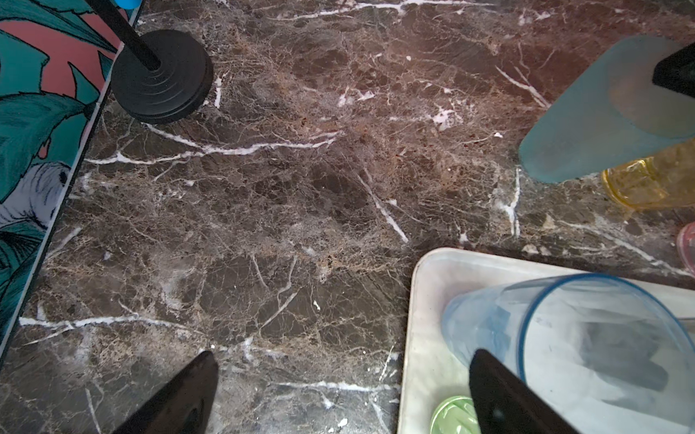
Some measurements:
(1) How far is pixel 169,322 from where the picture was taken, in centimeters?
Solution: 26.4
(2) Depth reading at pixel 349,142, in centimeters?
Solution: 30.7
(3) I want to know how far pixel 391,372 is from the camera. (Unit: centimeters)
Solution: 25.7
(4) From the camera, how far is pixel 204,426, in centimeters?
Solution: 8.8
